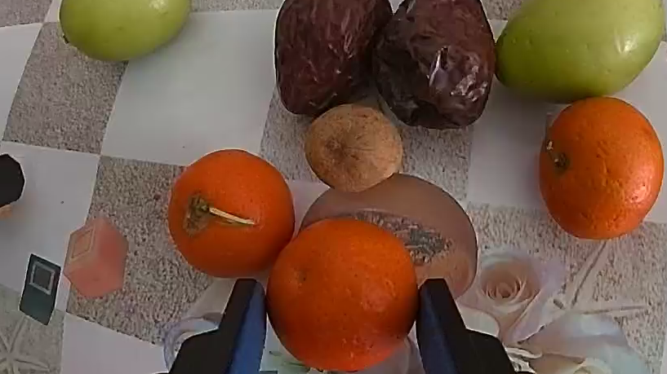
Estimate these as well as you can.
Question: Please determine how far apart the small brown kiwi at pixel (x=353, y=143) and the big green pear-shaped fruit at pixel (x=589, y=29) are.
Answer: 7.0 centimeters

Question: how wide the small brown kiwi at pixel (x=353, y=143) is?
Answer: 2.5 centimeters

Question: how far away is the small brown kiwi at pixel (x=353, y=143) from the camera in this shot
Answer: 13.2 centimeters

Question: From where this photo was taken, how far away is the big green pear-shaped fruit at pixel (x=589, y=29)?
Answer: 11.5 centimeters

